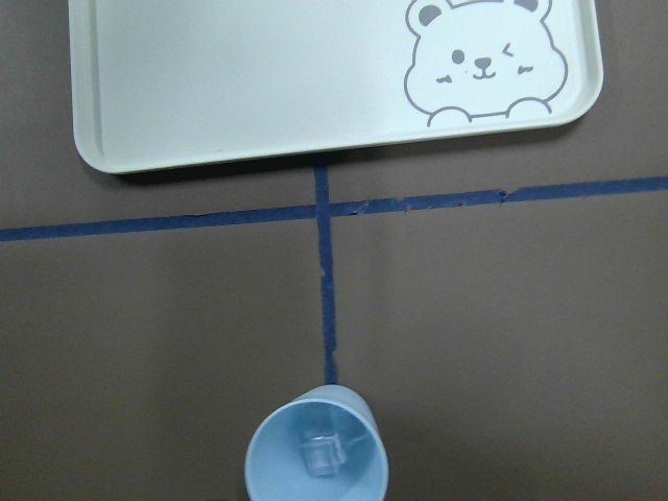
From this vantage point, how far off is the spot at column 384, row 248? 343 mm.
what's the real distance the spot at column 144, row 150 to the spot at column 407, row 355 246 mm.
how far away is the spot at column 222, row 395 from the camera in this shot 350 mm.
